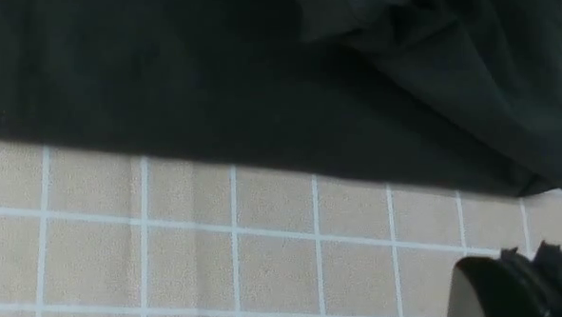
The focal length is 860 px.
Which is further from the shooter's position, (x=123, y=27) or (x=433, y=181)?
(x=433, y=181)

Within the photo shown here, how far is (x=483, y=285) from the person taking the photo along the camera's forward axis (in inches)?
4.32

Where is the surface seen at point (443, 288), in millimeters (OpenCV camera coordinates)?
(85, 69, 474)

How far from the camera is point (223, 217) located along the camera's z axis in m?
0.415

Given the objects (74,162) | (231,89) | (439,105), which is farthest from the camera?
(439,105)

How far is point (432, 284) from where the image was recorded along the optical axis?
47.1 cm

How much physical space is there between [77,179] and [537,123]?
275 mm

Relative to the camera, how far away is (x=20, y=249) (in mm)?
358

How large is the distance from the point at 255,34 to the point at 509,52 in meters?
0.168

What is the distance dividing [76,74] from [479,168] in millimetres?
236

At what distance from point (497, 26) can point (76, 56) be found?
0.852ft

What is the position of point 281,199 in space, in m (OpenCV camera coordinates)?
(0.000, 0.020, 0.434)

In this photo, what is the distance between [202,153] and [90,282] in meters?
0.082

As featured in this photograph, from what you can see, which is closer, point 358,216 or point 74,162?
point 74,162

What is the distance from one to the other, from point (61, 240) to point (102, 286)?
0.027 metres

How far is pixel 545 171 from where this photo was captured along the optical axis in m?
0.505

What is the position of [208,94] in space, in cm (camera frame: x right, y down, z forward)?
(-3.5, -3.1, 41.7)

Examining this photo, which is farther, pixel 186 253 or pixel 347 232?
pixel 347 232

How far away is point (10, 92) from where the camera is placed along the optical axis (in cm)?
36.9

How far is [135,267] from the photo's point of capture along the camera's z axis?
15.13 inches

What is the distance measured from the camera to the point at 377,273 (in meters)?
0.454

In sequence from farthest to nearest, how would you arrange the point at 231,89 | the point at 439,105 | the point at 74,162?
1. the point at 439,105
2. the point at 231,89
3. the point at 74,162

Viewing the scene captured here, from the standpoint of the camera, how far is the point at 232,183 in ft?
1.384
